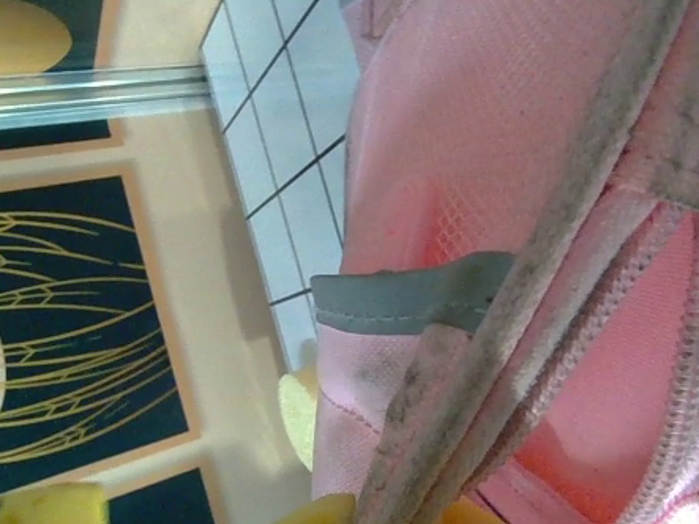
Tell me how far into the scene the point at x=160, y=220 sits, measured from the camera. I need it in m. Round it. Approx. 0.74 meters.
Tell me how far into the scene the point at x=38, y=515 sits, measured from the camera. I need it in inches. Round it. Approx. 8 inches.
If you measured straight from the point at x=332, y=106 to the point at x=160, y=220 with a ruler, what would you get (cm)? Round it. Approx. 34 centimeters.
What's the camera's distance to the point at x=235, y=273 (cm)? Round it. Approx. 77 centimeters.
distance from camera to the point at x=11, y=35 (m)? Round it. Approx. 0.60 meters.
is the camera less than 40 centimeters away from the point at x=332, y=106 No.
